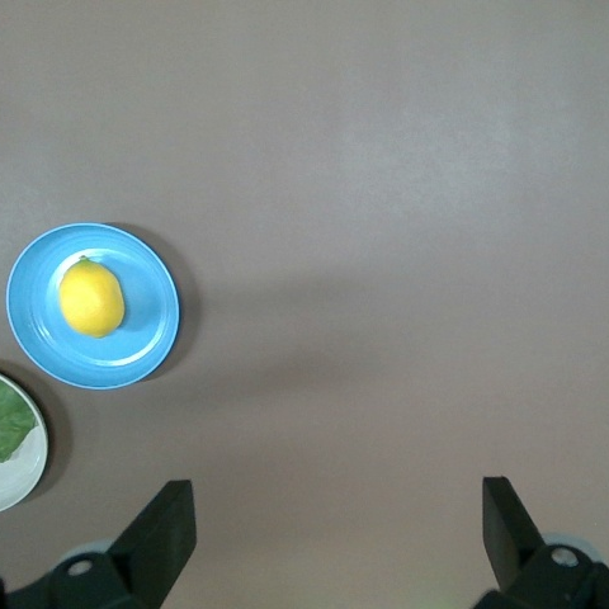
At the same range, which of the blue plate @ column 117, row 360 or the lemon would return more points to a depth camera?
The blue plate
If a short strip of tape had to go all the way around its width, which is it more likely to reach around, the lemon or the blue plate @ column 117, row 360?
The lemon
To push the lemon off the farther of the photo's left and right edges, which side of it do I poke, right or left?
Left
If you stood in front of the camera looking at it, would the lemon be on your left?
No
